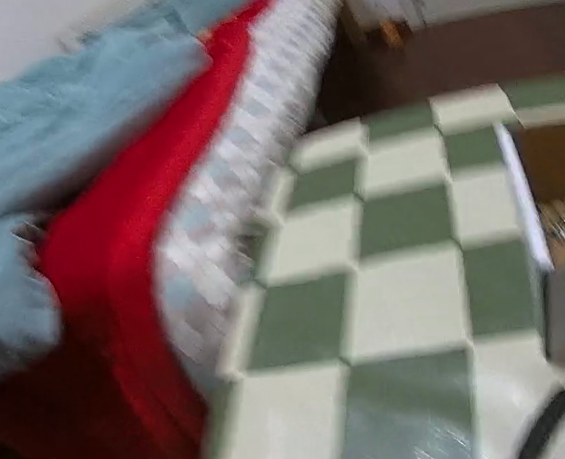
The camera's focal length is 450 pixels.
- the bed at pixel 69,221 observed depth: 0.512m
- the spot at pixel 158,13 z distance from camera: 1.930m
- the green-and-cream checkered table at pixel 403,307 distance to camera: 0.250m
